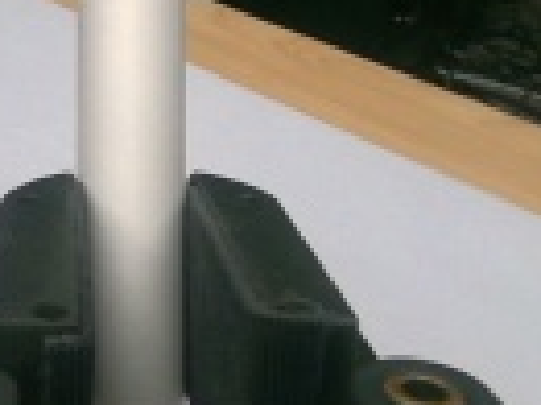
depth to the point at x=233, y=105 ... 42.9 cm.
the point at x=142, y=47 z distance from camera ... 9.4 cm.
measured depth of the point at x=109, y=208 ... 9.4 cm.
